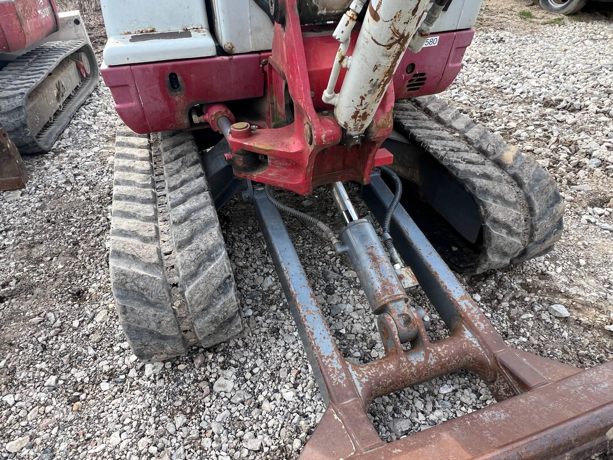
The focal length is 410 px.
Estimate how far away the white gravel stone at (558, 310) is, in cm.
252.0
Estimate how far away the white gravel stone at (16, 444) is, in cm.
196.6
